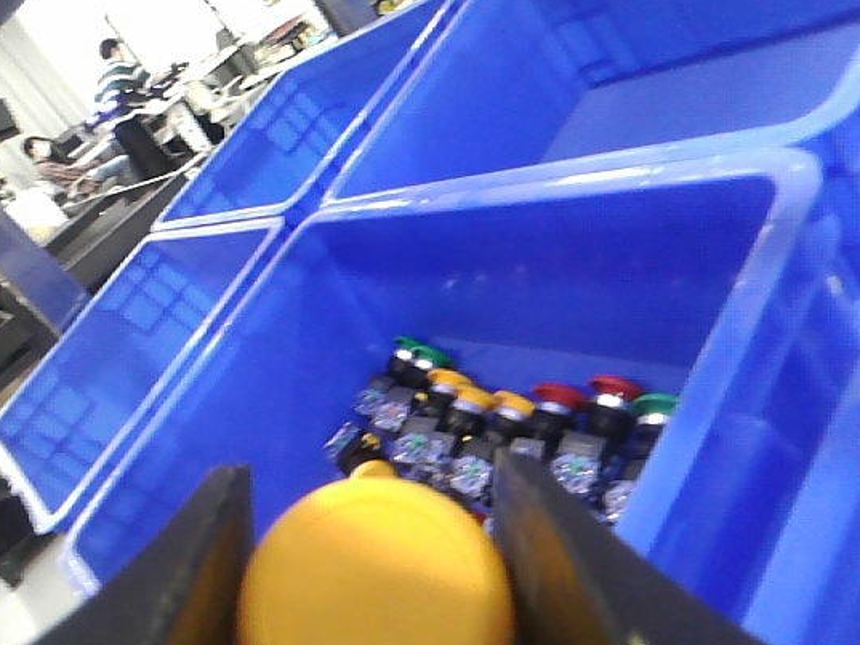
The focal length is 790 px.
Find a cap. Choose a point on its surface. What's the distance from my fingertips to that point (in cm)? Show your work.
Where the fingertips would meet: at (378, 519), depth ≈ 11.7 cm
Cap: at (378, 597), depth ≈ 10.1 cm
Forward = object depth - fingertip depth = 10.1 - 11.7 = -1.6 cm
Right of the fingertips ≈ 0.0 cm
Down from the fingertips ≈ 0.6 cm
Distance = √(forward² + right² + down²) = √((-1.6)² + 0.0² + 0.6²) = 1.7 cm
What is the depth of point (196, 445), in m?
0.607
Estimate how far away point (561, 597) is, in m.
0.085
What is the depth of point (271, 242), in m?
0.692
